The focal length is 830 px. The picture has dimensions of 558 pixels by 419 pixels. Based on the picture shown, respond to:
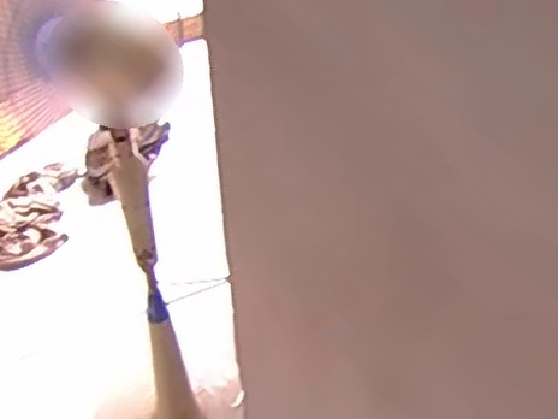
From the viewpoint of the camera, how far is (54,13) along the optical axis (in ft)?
4.19

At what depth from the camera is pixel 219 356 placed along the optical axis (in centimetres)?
217.1

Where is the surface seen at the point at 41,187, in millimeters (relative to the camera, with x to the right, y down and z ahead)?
(-742, -69, 2547)

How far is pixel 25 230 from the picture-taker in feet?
7.96

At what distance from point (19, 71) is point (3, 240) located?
1.20m

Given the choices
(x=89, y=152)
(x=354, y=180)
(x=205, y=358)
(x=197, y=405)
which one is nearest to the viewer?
(x=354, y=180)

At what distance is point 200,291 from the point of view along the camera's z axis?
2.21m

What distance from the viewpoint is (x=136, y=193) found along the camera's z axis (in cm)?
138.6

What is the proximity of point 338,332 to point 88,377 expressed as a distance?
1039 mm

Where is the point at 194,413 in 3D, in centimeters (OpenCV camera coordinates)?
(-18.1, 43.5, 177.0)

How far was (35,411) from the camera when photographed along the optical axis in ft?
6.40

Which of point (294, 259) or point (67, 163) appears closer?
point (294, 259)

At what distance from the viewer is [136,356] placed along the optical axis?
6.598ft

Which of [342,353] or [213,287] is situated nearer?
[342,353]

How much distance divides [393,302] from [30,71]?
681mm

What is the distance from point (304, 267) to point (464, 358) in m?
0.24

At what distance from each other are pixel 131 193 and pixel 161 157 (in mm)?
1281

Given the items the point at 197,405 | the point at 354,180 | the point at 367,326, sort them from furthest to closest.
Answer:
the point at 197,405 > the point at 367,326 > the point at 354,180

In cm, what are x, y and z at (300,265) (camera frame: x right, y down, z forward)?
(2.8, 7.5, 111.1)

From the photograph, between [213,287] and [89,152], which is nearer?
[213,287]

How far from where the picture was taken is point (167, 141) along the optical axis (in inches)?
102.34

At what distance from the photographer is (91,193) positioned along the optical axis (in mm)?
2492

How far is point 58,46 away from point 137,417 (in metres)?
0.89
